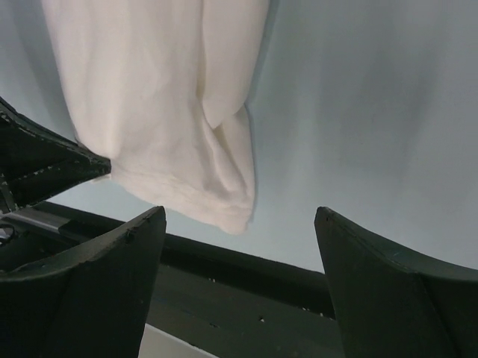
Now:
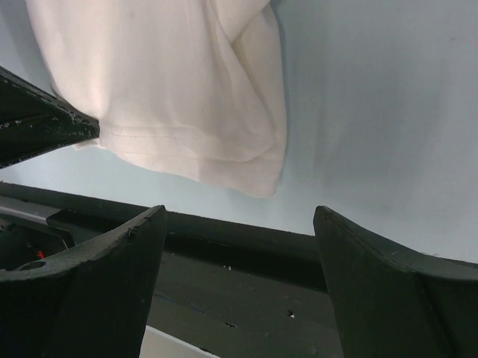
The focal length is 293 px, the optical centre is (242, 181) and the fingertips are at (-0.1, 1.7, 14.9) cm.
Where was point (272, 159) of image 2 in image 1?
[244, 208]
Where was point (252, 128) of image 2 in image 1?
[228, 186]
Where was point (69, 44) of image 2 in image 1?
[91, 108]
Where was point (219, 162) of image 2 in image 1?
[204, 206]
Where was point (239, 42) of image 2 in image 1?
[219, 128]
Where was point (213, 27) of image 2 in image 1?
[199, 117]
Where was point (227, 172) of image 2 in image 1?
[209, 213]
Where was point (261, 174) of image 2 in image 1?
[235, 217]
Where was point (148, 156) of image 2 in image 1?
[150, 193]
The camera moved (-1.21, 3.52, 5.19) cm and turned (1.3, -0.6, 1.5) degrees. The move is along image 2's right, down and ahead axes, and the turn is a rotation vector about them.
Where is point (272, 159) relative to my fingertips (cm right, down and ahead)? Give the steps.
Same point in image 1: (244, 208)
Lens distortion: small
Corrected for the turn = (244, 208) rotated by (-1.3, 0.6, -1.5) degrees = (248, 215)
Shift in y = 215 - 159 = 56 px
Pixels from centre = 215 - 181 = 34 px
Depth = (focal length * move down - pixels from centre * move ahead) / shift = (293 * 3.52 - 34 * 5.19) / 56 = (1031.36 - 176.46) / 56 = 854.9 / 56 = 15.3 cm
Right of the camera = (x - centre x) * depth / focal length = (272 - 242) * 15.3 / 293 = 1.6 cm
Down from the camera = (y - centre y) * depth / focal length = (159 - 181) * 15.3 / 293 = -1.1 cm
Offset = (right, down, depth) - fingertips = (1.6, -1.1, 15.3) - (-0.1, 1.7, 14.9) = (1.7, -2.8, 0.4) cm
Is that point where the fingertips would close? no
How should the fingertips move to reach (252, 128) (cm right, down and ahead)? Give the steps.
Same point in image 1: (228, 186)
Lens distortion: small
Corrected for the turn = (228, 186) rotated by (-1.3, 0.6, -1.5) degrees = (231, 193)
Shift in y = 193 - 128 = 65 px
Pixels from centre = 193 - 181 = 12 px
Depth = (focal length * move down - pixels from centre * move ahead) / shift = (293 * 3.52 - 12 * 5.19) / 65 = (1031.36 - 62.28) / 65 = 969.08 / 65 = 14.9 cm
Right of the camera = (x - centre x) * depth / focal length = (252 - 242) * 14.9 / 293 = 0.5 cm
Down from the camera = (y - centre y) * depth / focal length = (128 - 181) * 14.9 / 293 = -2.7 cm
Offset = (right, down, depth) - fingertips = (0.5, -2.7, 14.9) - (-0.1, 1.7, 14.9) = (0.6, -4.4, 0.0) cm
Is that point where the fingertips would close? no
